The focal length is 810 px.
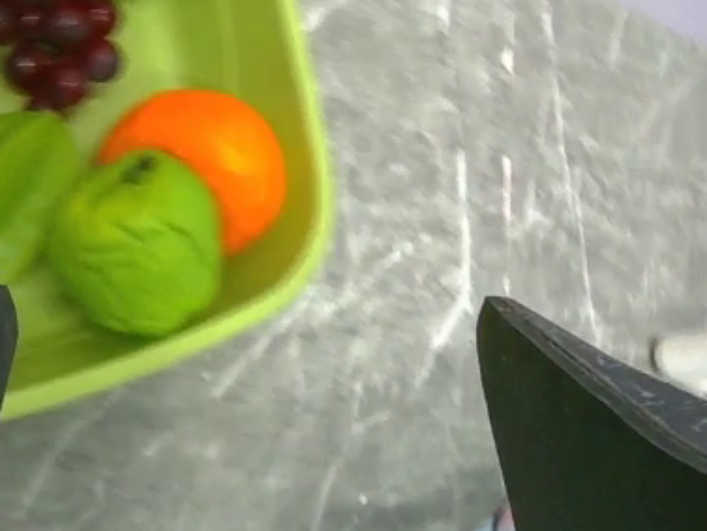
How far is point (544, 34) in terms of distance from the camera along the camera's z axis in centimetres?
58.6

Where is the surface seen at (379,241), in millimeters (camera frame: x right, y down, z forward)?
(14, -15, 470)

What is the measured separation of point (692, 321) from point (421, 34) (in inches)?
11.92

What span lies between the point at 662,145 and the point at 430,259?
26.4 cm

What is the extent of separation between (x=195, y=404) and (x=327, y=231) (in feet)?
0.361

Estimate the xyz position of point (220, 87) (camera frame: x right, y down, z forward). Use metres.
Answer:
(-0.066, -0.088, 0.390)

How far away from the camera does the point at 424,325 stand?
479 mm

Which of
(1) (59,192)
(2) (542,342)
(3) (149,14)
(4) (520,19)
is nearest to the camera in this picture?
(2) (542,342)

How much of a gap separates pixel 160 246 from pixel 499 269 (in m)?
0.287

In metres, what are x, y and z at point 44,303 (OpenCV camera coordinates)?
(-0.136, 0.016, 0.345)

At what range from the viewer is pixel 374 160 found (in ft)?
1.564

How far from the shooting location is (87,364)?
29.1 centimetres

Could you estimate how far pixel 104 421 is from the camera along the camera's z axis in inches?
14.23

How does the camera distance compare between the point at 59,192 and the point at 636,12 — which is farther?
the point at 636,12

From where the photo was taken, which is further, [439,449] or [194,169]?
[439,449]

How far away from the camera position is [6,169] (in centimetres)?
29.6

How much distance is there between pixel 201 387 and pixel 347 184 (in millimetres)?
145

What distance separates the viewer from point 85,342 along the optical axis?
0.324 m

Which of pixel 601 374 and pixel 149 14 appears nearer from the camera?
pixel 601 374

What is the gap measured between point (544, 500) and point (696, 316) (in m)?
0.563

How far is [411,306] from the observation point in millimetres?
476

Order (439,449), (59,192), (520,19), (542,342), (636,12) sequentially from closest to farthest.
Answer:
(542,342)
(59,192)
(439,449)
(520,19)
(636,12)

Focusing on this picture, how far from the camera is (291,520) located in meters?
0.410
